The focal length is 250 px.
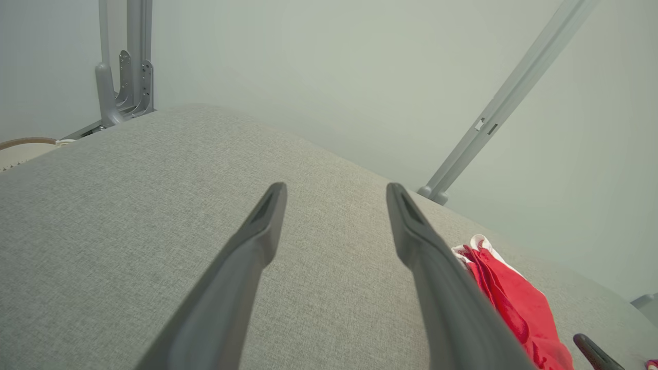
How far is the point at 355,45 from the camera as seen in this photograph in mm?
626

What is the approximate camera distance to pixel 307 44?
0.642 metres

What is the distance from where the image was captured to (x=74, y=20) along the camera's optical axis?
494 mm

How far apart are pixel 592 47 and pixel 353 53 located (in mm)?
548

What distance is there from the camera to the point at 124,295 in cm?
17.9

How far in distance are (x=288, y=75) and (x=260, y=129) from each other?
0.320m

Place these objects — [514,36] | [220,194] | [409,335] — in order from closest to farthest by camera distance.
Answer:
[409,335]
[220,194]
[514,36]

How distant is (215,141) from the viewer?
0.358 meters

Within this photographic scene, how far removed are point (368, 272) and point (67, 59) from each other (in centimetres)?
75.0

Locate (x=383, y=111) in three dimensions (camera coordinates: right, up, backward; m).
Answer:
(0.152, 0.184, -0.699)

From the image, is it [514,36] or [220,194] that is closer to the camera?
[220,194]

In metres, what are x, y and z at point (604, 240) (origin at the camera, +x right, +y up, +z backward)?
(0.904, -0.209, -0.774)

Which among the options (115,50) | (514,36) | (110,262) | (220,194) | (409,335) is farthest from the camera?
(115,50)

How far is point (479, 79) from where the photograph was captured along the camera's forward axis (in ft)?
2.026

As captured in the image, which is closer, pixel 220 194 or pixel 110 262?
pixel 110 262

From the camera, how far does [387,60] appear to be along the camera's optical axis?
63.2 centimetres

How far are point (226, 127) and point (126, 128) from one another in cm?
13.1

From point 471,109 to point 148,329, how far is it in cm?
75.6

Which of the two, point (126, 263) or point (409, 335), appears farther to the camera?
point (409, 335)

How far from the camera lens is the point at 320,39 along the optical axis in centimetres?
63.2

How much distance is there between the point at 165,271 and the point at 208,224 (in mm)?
57

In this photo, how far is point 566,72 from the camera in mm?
575

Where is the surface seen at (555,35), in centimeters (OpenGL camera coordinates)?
(50.9, 31.9, -53.5)
